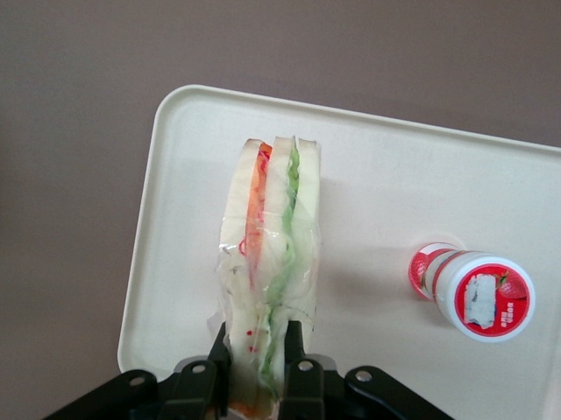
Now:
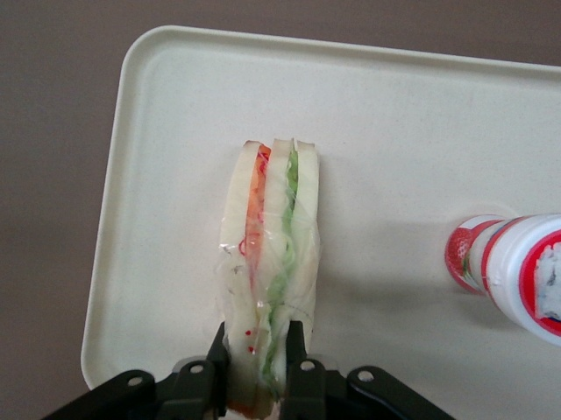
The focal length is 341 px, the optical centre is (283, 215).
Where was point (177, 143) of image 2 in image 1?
[199, 179]
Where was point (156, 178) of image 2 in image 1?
[181, 207]
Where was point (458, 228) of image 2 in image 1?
[418, 252]
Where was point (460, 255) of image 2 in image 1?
[419, 273]
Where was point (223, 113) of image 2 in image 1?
[238, 156]
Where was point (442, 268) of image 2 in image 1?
[406, 282]
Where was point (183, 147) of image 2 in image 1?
[205, 182]
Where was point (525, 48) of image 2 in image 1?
[469, 118]
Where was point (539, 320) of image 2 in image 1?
[466, 324]
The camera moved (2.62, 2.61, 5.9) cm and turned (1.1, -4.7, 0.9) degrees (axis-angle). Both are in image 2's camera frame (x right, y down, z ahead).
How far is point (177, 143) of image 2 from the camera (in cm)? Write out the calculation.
Match in image 1: (199, 179)
Lens distortion: small
Corrected for the turn = (199, 179) rotated by (-1.1, 4.7, -0.9) degrees = (228, 187)
Shift in x = 228 - 177 = 51 px
Pixels from centre = 228 - 283 = -55 px
Depth = (focal length * move right - pixels from centre * move ahead) / shift = (341 * 2.62 - (-55) * 5.9) / 51 = (893.42 - (-324.5)) / 51 = 1217.92 / 51 = 23.9 cm
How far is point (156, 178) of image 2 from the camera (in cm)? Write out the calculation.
Match in image 1: (181, 207)
Lens distortion: small
Corrected for the turn = (181, 207) rotated by (-1.1, 4.7, -0.9) degrees = (211, 215)
Shift in x = 211 - 156 = 55 px
Pixels from centre = 211 - 283 = -72 px
Depth = (focal length * move right - pixels from centre * move ahead) / shift = (341 * 2.62 - (-72) * 5.9) / 55 = (893.42 - (-424.8)) / 55 = 1318.22 / 55 = 24.0 cm
